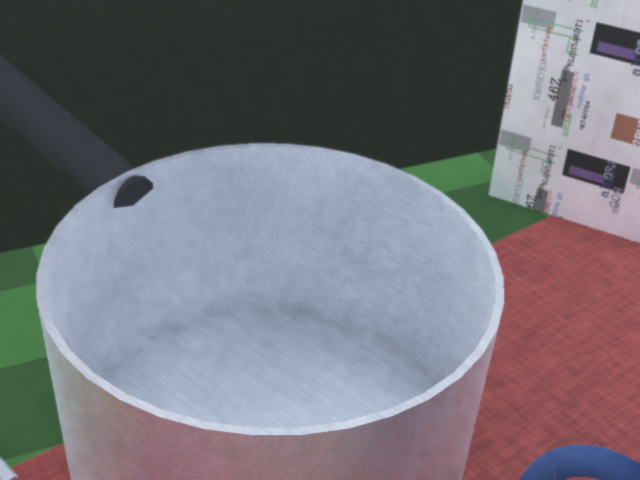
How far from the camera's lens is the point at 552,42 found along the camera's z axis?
52.2 centimetres

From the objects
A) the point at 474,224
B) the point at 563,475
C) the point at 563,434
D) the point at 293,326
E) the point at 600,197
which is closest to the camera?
the point at 563,475

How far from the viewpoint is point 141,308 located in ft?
1.499

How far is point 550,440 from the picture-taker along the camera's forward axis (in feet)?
1.438

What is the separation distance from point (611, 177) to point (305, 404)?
220 mm

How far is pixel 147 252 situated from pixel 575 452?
21.1cm

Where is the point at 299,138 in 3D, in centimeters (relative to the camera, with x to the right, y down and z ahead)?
(-2.0, -9.9, 98.6)

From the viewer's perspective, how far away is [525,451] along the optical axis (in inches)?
17.02

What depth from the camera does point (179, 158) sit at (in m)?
0.430

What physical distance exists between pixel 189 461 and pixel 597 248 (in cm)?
31.0

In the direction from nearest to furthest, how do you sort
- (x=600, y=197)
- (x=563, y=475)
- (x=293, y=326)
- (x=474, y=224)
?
1. (x=563, y=475)
2. (x=474, y=224)
3. (x=293, y=326)
4. (x=600, y=197)

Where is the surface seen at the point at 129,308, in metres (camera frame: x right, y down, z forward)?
(-0.084, 0.030, 0.450)

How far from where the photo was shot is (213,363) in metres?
0.461

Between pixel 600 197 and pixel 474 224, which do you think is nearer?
pixel 474 224

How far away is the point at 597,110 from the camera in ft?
1.738

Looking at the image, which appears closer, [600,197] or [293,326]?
[293,326]

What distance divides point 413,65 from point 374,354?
0.573 m

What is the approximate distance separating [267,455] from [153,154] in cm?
64.5

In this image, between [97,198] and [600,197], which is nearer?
[97,198]

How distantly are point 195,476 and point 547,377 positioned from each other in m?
0.207

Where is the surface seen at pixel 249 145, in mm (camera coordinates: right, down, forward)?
(-31, -41, 440)

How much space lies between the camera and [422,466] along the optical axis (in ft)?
1.132

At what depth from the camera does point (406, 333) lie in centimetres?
46.4
